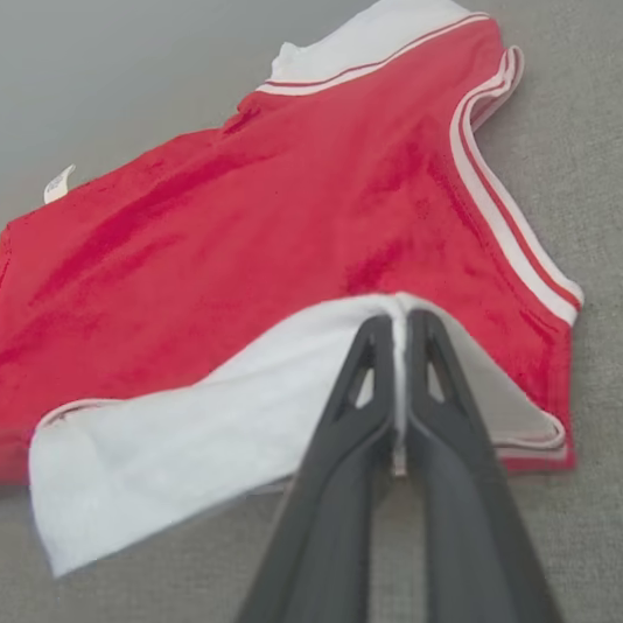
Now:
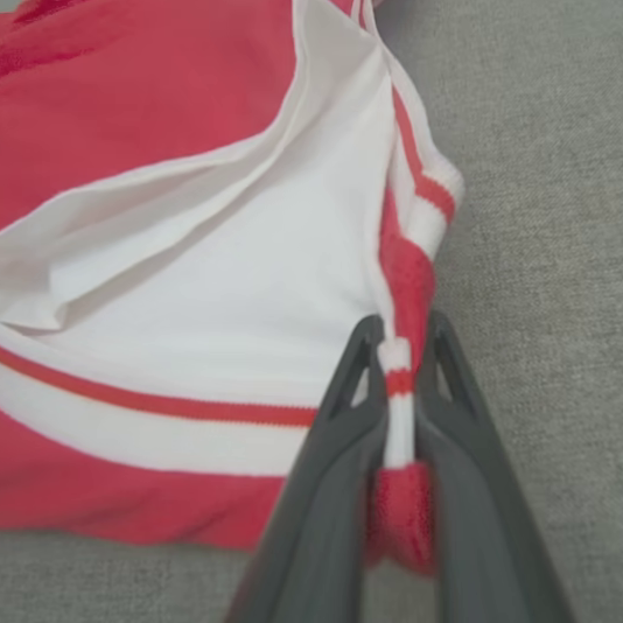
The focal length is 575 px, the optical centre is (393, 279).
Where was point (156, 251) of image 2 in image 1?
hidden
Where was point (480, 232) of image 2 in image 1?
[583, 403]
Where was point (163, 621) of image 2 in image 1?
out of view
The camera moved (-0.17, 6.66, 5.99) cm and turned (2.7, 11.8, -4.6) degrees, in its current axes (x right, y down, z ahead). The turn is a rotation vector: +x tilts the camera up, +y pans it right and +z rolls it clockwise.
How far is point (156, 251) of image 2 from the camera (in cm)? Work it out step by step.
Match in image 1: hidden, so can't triangulate
Estimated depth: about 14.6 cm
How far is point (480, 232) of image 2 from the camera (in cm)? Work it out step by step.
Match in image 1: (583, 403)
Lens distortion: small
Without the rotation = (583, 403) rotated by (-2.7, -11.8, 4.6) degrees = (449, 436)
Shift in y = 436 - 232 = 204 px
Pixels from centre = 436 - 279 = 157 px
Depth = (focal length * move down - pixels from centre * move ahead) / shift = (575 * 6.66 - 157 * 5.99) / 204 = (3829.5 - 940.43) / 204 = 2889.07 / 204 = 14.2 cm
